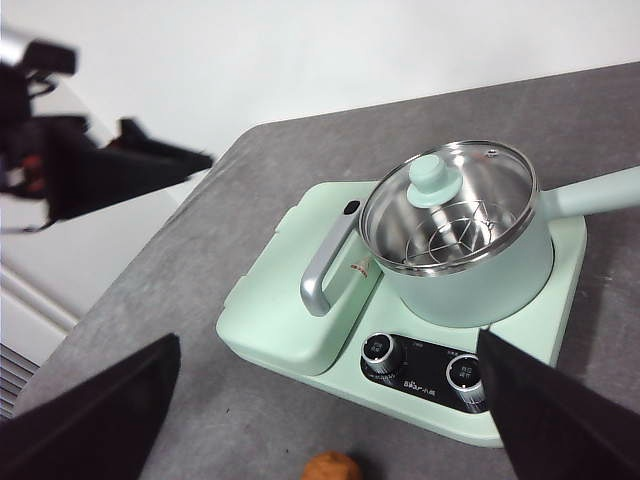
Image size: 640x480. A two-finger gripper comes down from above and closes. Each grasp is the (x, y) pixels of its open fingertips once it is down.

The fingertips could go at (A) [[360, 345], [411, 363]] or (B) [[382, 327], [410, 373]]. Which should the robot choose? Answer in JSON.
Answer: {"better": "A", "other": "blocked"}

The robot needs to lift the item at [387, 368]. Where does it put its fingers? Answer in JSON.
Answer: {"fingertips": [[357, 342], [415, 368]]}

